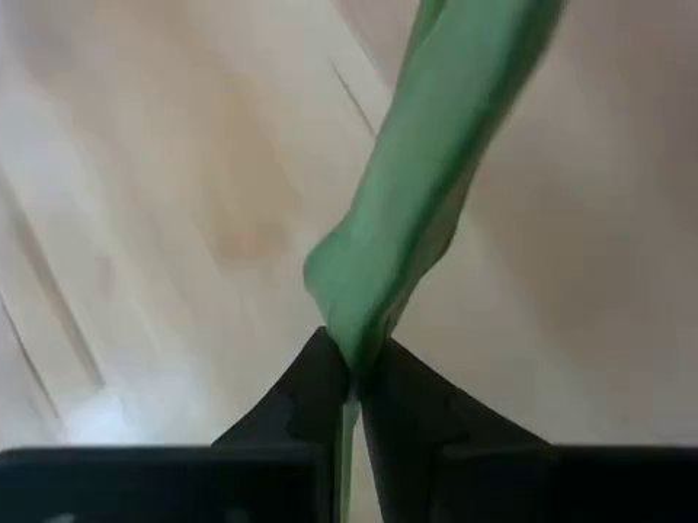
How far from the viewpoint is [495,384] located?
0.169m

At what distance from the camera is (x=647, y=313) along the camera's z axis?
15.3 cm

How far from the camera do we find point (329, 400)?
0.230 ft

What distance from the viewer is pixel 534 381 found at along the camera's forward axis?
0.165 meters

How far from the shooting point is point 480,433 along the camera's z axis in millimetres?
62

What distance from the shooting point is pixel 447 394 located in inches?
2.89

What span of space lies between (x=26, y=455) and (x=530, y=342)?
0.514 ft

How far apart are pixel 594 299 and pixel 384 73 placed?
10.2cm

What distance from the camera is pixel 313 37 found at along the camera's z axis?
0.576ft

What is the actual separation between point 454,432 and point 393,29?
146mm

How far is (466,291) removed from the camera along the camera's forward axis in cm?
16.8

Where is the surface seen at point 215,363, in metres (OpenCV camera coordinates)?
(-0.059, 0.045, 0.204)

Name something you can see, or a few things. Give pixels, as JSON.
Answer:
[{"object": "green-stemmed flower", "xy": [438, 151]}]

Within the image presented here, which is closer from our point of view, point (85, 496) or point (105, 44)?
point (85, 496)

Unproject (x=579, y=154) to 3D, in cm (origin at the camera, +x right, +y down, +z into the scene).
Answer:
(7.2, -3.4, 15.4)

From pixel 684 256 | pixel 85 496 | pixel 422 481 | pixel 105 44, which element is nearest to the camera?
pixel 85 496

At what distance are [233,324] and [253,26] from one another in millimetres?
121

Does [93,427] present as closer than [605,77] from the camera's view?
No
